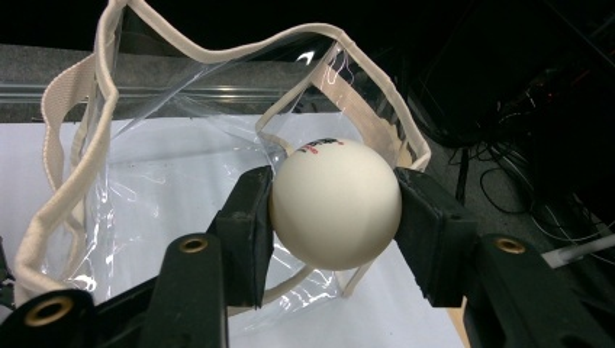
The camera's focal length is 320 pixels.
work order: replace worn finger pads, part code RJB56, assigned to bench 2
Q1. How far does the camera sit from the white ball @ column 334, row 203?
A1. 79mm

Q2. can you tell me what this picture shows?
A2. a black gripper is holding an off-white ball above a clear bag with cream trim, which sits on a white surface.

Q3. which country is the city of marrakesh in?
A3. marrakesh is in morocco.

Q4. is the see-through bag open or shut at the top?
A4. open at the top

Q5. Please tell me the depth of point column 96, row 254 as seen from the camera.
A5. 296mm

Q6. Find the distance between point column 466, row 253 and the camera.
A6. 70mm

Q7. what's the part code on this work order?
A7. the part code is RJB56.

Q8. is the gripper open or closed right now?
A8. closed around something

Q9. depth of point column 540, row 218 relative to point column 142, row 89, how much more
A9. 1181mm

